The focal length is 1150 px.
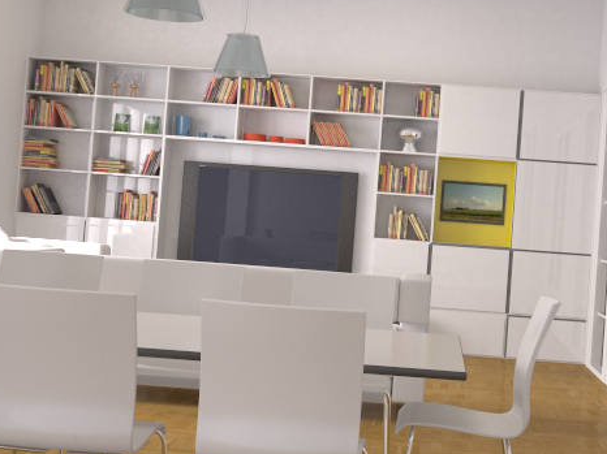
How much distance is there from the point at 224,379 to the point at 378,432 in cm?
324

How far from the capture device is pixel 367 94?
1069cm

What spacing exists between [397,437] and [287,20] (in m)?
5.73

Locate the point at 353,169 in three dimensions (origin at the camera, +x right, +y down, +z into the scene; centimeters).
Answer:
(48, -54, 1094)

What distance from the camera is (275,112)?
11021 millimetres

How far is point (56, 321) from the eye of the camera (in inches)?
133

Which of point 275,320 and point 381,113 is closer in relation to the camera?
point 275,320

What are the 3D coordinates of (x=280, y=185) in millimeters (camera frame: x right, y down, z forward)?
(-210, -394, 10936)

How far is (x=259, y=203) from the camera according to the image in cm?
1096

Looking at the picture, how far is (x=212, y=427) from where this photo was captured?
3.40m

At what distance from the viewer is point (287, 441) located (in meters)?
3.35

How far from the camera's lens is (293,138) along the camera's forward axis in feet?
35.3

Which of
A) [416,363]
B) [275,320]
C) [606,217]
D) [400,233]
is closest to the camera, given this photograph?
[275,320]

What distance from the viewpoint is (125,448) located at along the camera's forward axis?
3440mm

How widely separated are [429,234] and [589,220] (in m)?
1.50

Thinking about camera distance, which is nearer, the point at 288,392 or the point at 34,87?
the point at 288,392

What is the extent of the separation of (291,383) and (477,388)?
5.33 metres

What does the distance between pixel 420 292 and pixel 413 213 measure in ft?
12.8

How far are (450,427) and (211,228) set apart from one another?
7.13 m

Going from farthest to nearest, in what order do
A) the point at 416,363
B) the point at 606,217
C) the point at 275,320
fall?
the point at 606,217 > the point at 416,363 > the point at 275,320

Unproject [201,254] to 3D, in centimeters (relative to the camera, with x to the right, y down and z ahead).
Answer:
(-96, 26, 1103)

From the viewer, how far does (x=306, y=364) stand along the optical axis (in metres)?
3.32
